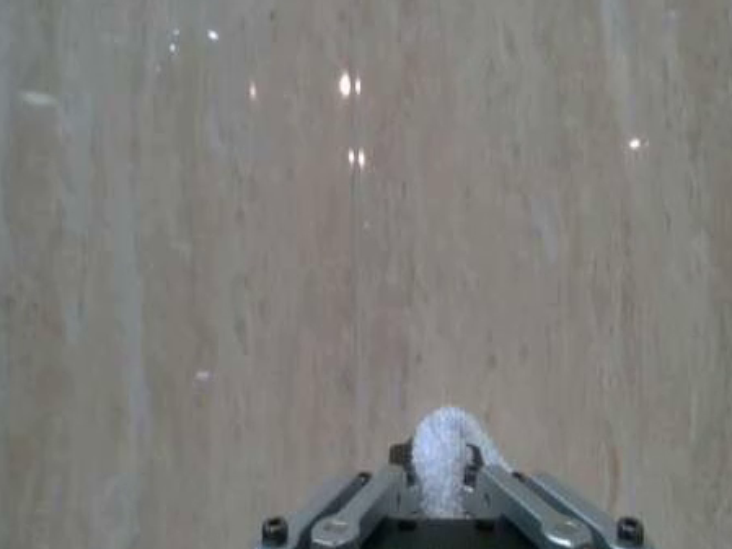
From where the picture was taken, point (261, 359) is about 24.9 centimeters away.
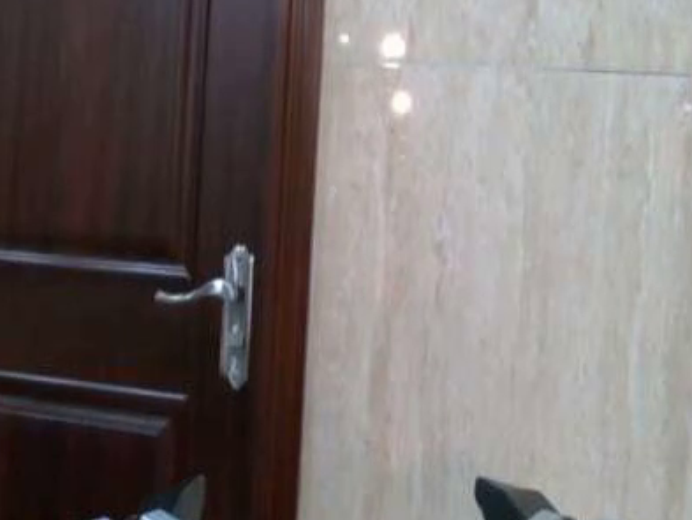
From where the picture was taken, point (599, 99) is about 66.7 centimeters away.
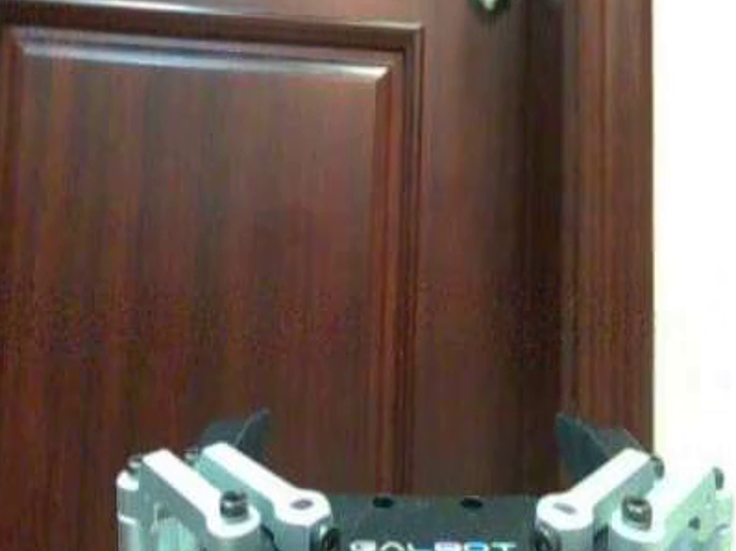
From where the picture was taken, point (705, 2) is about 53.0 centimeters away.
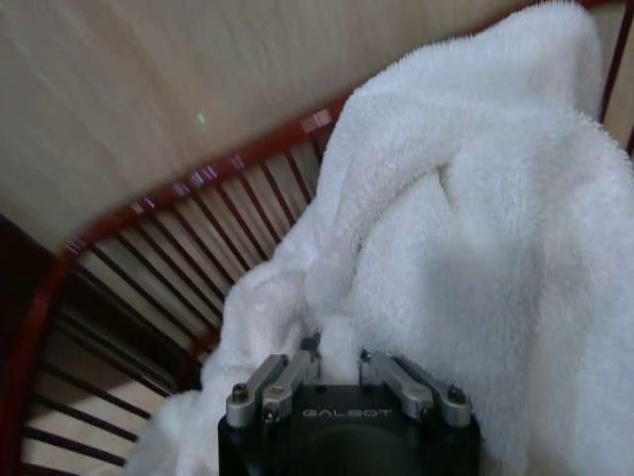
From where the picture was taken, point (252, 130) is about 25.8 centimeters away.
